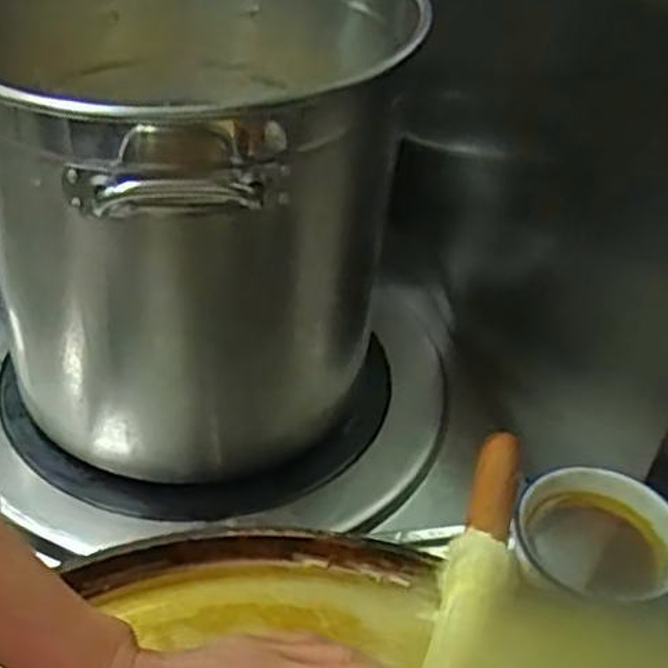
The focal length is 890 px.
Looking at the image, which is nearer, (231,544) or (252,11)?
(231,544)

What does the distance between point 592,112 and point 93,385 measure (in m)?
0.613

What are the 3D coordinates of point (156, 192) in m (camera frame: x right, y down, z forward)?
(-0.123, -0.097, 0.620)

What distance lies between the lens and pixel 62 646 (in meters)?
0.361

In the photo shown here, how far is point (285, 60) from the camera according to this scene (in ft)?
3.174

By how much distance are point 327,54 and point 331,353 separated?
0.995ft

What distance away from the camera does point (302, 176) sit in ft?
2.231

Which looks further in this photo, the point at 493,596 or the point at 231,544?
the point at 231,544

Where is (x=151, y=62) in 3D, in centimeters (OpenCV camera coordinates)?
(-20.3, -29.7, 99.7)

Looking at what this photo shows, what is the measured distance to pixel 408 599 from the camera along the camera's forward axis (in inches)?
22.12

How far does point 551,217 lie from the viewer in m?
1.192

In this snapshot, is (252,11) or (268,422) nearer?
(268,422)

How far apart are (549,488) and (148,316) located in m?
0.353

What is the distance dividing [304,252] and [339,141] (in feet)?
0.322

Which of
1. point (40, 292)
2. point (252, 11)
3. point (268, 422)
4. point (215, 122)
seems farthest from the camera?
point (252, 11)

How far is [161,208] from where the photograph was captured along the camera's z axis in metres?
0.650

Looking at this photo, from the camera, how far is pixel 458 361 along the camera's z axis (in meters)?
1.030

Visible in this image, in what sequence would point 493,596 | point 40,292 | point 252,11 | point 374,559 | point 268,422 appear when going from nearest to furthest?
1. point 493,596
2. point 374,559
3. point 40,292
4. point 268,422
5. point 252,11

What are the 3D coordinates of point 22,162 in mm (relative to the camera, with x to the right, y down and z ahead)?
(-231, -127, 655)

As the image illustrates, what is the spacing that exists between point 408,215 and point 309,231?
0.605 metres

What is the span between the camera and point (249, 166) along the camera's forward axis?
2.152ft

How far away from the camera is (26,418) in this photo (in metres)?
0.899

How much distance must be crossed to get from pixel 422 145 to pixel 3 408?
2.117 feet
